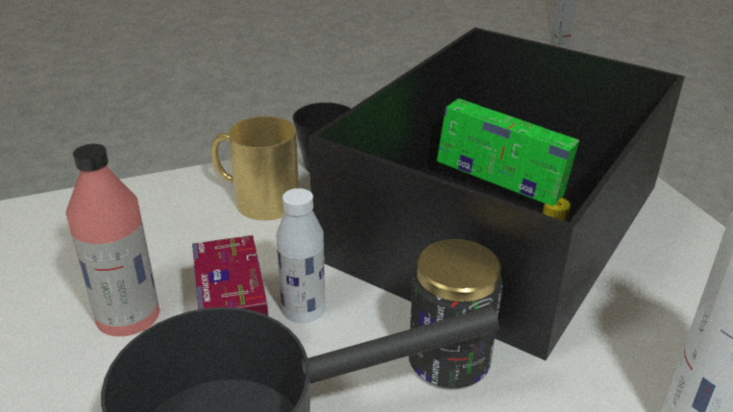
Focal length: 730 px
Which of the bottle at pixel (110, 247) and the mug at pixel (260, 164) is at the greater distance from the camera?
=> the mug
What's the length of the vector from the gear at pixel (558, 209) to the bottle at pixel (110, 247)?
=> 54.8 centimetres
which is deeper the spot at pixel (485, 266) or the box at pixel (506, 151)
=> the box at pixel (506, 151)
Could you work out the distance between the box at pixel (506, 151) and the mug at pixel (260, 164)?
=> 31.7 centimetres
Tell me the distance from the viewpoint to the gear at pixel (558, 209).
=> 94.6 centimetres
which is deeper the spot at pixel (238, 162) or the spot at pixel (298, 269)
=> the spot at pixel (238, 162)
